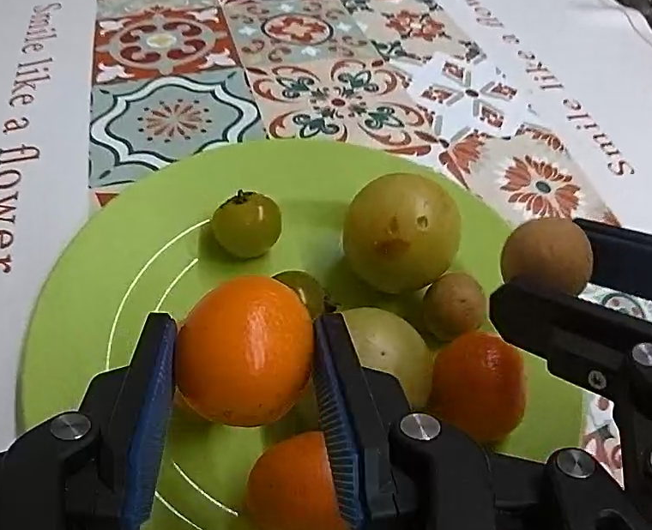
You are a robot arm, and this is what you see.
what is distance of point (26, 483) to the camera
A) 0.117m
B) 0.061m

B

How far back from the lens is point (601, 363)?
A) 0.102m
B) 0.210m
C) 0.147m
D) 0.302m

A

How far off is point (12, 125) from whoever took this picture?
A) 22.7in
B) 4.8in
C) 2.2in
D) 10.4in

D

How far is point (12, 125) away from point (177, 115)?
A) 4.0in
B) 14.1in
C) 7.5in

A

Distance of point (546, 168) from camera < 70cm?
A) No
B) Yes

B

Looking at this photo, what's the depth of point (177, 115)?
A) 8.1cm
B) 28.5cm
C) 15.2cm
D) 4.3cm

B

